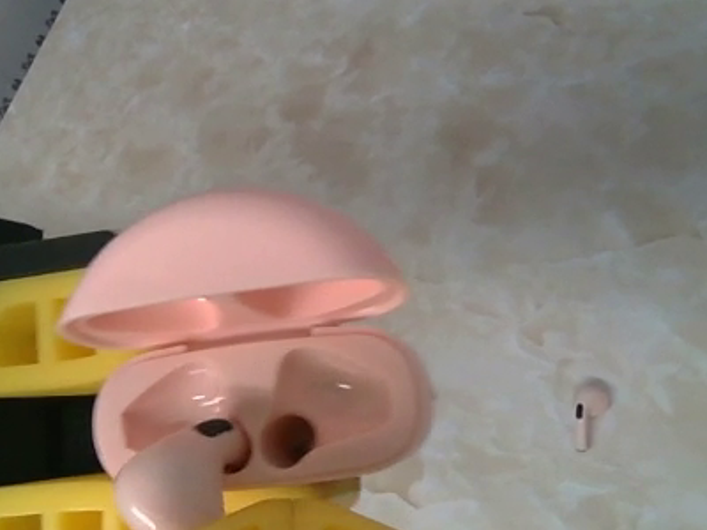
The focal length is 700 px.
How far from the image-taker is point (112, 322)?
9.3 centimetres

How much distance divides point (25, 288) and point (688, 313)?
34.0 cm

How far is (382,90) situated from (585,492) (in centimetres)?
29.3

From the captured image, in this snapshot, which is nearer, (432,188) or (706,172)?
(706,172)

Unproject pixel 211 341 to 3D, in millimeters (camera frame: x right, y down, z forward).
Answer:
(-21, 11, 100)

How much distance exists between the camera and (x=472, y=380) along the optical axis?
39.4 cm

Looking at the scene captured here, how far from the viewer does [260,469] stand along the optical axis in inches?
3.65

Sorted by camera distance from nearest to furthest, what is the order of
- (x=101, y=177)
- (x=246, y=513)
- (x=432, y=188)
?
(x=246, y=513), (x=432, y=188), (x=101, y=177)

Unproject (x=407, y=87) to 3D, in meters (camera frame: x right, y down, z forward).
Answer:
(0.037, -0.124, 0.491)

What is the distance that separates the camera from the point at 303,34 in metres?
0.552

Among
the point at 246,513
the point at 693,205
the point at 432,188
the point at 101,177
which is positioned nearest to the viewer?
the point at 246,513

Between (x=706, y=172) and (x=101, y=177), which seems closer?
(x=706, y=172)

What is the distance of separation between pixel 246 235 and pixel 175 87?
1.781 ft

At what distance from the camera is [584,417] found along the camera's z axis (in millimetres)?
358

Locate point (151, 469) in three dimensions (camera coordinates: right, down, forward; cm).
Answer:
(-2.5, 2.5, 8.4)

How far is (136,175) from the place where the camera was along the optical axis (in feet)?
1.858

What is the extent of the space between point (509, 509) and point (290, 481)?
0.976 feet

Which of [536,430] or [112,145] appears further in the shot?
[112,145]

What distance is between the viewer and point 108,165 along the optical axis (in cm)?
58.4

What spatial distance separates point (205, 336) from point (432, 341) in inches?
12.64

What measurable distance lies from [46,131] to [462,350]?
0.460 m

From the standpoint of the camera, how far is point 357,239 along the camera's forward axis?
0.090 metres

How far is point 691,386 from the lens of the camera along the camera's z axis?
1.158 feet
